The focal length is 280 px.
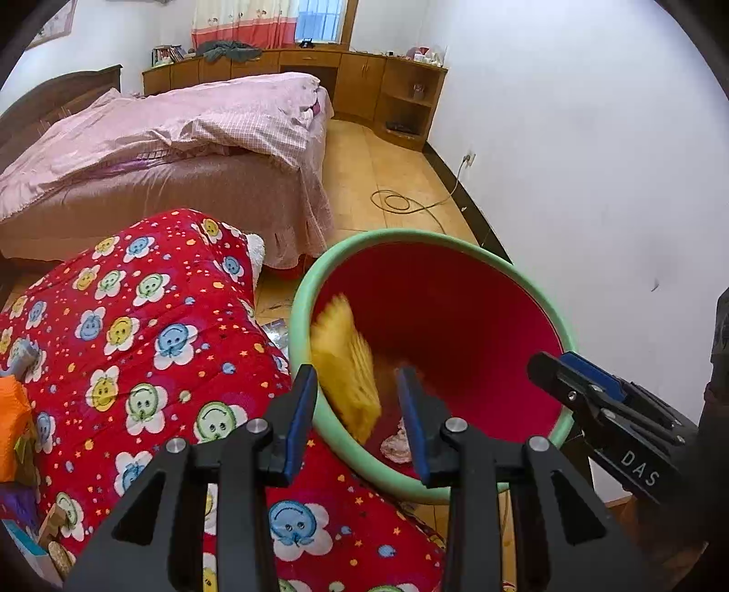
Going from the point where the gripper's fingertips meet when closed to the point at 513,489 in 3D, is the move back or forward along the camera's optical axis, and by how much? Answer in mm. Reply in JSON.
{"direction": "back", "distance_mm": 68}

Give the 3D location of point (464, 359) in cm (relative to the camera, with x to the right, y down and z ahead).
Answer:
(13.7, 7.7, 35.0)

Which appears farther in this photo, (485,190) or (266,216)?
(485,190)

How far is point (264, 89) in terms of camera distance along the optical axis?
1.035 meters

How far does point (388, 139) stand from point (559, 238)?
187.4 cm

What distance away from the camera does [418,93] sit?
6.212 ft

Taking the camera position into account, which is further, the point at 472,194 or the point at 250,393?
the point at 472,194

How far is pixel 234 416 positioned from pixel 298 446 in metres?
0.092

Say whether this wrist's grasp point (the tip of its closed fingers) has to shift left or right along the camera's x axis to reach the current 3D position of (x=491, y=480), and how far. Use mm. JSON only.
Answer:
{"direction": "right", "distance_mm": 32}

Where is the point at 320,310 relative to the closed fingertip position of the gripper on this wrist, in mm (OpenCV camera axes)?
(-29, -28, 72)

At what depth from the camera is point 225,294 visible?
21.0 centimetres

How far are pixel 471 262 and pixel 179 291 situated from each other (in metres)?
0.281

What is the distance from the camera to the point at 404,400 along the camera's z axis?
0.100 meters

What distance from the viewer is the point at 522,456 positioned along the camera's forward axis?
6.4 centimetres

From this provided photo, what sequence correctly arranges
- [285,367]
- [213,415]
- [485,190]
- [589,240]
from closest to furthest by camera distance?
1. [213,415]
2. [285,367]
3. [589,240]
4. [485,190]

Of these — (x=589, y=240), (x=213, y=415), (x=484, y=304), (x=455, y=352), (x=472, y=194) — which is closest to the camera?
(x=213, y=415)

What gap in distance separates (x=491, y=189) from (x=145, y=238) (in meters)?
1.427

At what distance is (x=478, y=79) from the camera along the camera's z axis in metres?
1.193

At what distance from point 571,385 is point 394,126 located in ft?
8.778

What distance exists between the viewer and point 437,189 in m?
1.671

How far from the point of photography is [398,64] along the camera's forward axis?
1772 millimetres

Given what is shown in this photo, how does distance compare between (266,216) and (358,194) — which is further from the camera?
(358,194)

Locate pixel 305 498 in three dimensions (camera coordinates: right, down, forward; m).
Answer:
(-0.030, 0.108, 0.123)

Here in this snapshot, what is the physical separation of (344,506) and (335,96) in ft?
10.136

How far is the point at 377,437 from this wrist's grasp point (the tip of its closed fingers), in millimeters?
251

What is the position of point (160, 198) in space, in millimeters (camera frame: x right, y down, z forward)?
(-572, -292, 610)

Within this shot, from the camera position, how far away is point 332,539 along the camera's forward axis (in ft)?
0.360
